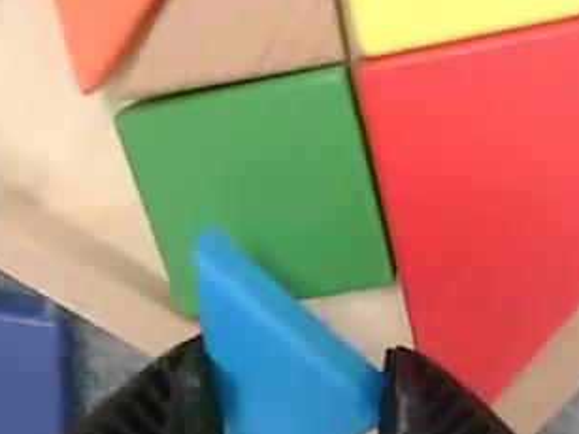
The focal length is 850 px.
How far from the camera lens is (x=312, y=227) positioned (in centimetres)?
14.1

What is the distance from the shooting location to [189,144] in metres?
0.135

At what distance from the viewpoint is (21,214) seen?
146 mm

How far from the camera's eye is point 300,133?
0.133m

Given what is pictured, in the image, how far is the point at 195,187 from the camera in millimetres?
138

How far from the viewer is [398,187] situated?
0.134 m

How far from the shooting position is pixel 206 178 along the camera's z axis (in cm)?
13.8

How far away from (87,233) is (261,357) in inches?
1.75

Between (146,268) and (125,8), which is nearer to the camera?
(125,8)

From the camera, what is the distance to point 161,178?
0.138 metres

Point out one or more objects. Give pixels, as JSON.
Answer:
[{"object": "light blue triangle", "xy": [274, 380]}]

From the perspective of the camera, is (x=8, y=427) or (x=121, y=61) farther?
(x=8, y=427)

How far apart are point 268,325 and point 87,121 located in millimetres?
47

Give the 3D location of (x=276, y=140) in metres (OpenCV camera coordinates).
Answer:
(-0.002, -0.012, 0.134)

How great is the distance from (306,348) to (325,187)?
0.099 feet

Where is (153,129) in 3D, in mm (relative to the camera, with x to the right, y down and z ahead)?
(-21, -14, 133)

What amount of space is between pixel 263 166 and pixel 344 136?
1.4 centimetres
